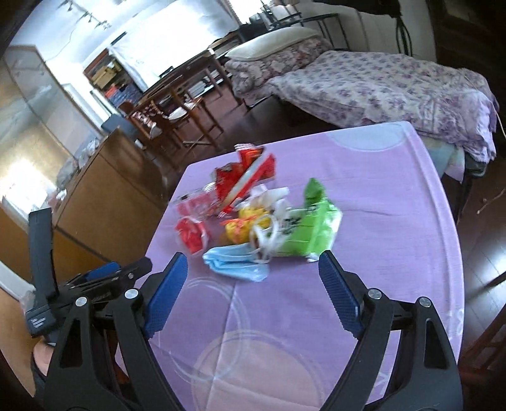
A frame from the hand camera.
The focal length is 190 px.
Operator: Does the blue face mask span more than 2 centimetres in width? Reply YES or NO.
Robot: YES
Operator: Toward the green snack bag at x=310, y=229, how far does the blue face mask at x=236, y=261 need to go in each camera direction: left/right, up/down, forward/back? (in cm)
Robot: 6 centimetres to the right, 4 centimetres up and 5 centimetres back
